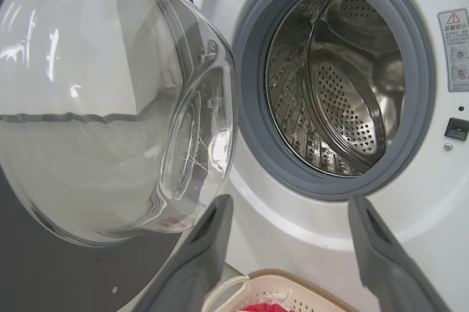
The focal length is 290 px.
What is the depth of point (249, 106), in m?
0.544
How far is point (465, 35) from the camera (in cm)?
28.9
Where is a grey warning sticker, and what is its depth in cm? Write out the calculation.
Pixel: (454, 19)
Edges: (452, 11), (464, 91)
Span in pixels = √((464 - 452)² + (91 - 11)²) = 81 px
Physical span ≈ 8.2 cm
Distance from the camera = focal length × physical span / span in pixels = 290 × 8.2 / 81 = 29.4 cm
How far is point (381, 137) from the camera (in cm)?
76.9
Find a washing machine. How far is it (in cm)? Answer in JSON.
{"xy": [314, 45], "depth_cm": 78.4}
